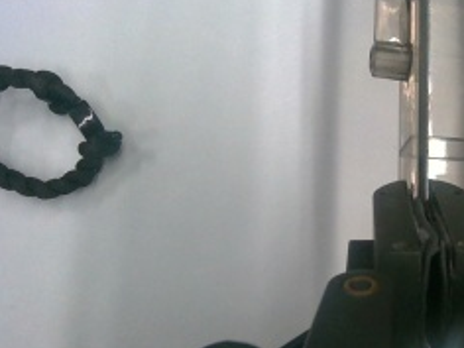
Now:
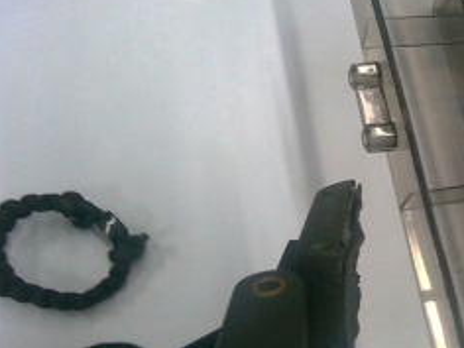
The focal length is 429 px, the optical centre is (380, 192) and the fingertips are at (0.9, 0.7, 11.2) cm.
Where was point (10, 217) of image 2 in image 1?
out of view
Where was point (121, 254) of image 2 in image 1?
[92, 148]
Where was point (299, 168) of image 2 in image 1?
[315, 88]
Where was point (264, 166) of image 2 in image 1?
[272, 81]
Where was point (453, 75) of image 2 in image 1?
out of view
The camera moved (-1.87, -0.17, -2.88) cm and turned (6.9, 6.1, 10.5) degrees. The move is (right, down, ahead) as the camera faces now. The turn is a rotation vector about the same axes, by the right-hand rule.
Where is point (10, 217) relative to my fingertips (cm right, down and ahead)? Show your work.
In image 1: out of view, so can't triangulate
Depth ≈ 17.5 cm
Right of the camera ≈ -15.3 cm
Down from the camera ≈ 1.0 cm
Offset = (right, down, depth) - fingertips = (-15.3, 1.0, 17.5) - (0.9, 0.7, 11.2) = (-16.2, 0.3, 6.3) cm
Between the fingers? no
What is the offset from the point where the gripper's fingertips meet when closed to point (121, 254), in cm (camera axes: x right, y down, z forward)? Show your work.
In image 1: (92, 148)
Lens distortion: small
With the camera's turn undone = (92, 148) rotated by (-6.9, -6.1, -10.5) degrees = (21, 260)
Shift in x = 21 - 121 = -100 px
Pixels from centre = 21 - 380 = -359 px
Depth = (focal length · move right - pixels from centre · move ahead) / shift = (429 · (-1.87) - (-359) · (-2.88)) / (-100) = (-802.23 - 1033.92) / (-100) = -1836.15 / (-100) = 18.4 cm
Right of the camera ≈ -11.3 cm
Down from the camera ≈ 2.7 cm
Offset = (right, down, depth) - fingertips = (-11.3, 2.7, 18.4) - (0.9, 0.7, 11.2) = (-12.2, 2.0, 7.2) cm
Between the fingers? no
